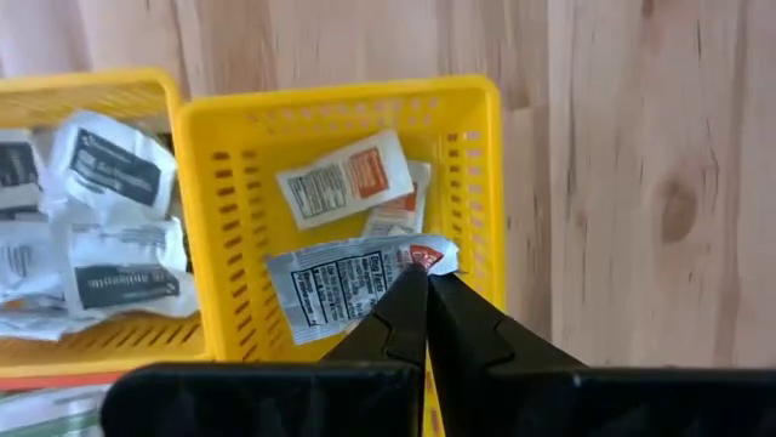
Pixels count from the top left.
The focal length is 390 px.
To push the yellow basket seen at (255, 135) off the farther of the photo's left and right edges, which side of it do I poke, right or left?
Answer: Left.
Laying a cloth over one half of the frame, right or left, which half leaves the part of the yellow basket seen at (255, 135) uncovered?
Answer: Right.
